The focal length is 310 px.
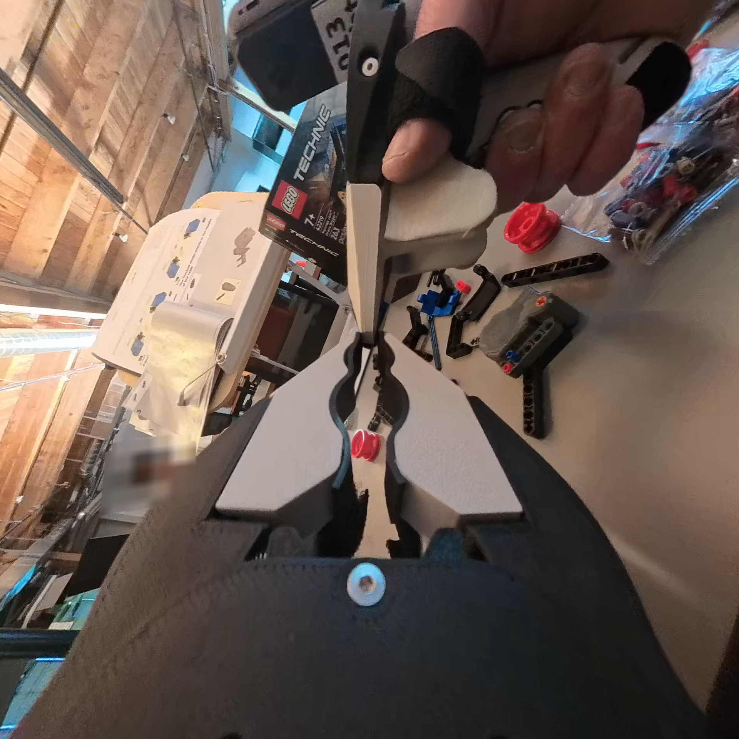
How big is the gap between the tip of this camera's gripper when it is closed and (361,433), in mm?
205

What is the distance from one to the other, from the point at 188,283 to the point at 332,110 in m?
0.308

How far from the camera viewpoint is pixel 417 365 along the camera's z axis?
0.358 feet

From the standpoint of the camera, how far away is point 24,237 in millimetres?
3386

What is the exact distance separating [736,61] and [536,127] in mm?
107

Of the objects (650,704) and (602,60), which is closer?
(650,704)

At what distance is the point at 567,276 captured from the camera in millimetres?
192

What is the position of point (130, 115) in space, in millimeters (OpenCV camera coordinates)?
(-3385, -3592, 4388)

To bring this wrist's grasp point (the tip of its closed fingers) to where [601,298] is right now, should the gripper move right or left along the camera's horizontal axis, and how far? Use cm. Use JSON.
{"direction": "right", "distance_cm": 12.7}

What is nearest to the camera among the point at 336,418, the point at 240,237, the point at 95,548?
the point at 336,418

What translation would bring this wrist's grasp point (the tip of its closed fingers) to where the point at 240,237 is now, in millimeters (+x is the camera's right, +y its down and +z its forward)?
(-190, -179, 305)

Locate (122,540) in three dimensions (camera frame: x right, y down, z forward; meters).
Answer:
(-1.282, 0.890, 1.609)

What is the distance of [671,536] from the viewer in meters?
0.113

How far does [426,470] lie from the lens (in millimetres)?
72

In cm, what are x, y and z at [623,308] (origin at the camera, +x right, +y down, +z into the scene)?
(12.9, -3.1, 15.7)

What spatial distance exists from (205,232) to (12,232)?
472.1 centimetres

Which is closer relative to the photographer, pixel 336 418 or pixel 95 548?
pixel 336 418

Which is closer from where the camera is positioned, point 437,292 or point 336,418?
point 336,418

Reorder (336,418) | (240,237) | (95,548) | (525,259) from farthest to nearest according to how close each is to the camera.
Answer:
(95,548)
(240,237)
(525,259)
(336,418)

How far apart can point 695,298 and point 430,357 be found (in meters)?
0.184

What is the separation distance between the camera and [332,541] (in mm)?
268

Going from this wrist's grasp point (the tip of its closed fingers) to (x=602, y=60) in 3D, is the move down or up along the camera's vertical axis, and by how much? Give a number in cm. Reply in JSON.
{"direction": "up", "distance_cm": 9.5}

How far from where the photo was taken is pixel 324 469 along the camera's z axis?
72 mm

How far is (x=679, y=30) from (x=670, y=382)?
0.133 m

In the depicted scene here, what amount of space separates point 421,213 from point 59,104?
528.6 cm

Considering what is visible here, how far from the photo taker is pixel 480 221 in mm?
120

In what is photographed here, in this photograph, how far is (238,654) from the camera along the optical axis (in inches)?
1.66
